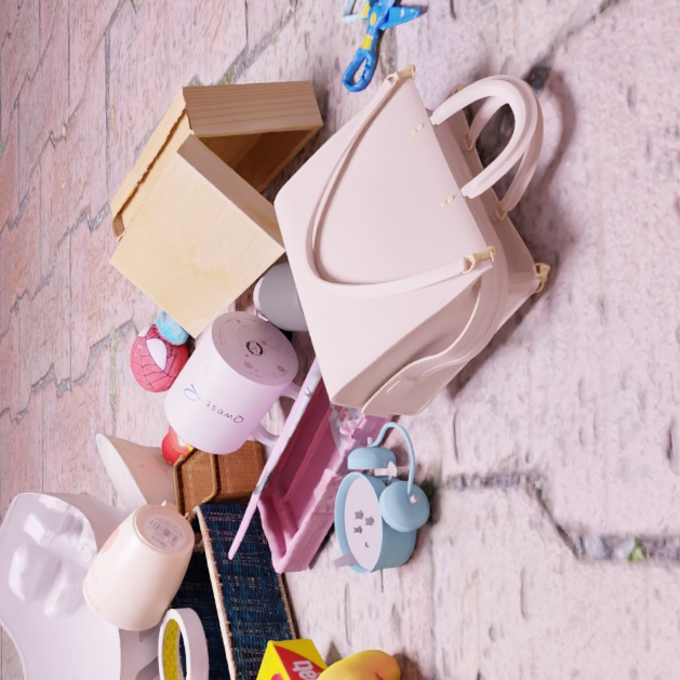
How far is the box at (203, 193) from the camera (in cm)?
92.3
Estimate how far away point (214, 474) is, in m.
0.956
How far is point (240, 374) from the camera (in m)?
0.827
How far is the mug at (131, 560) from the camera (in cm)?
94.8
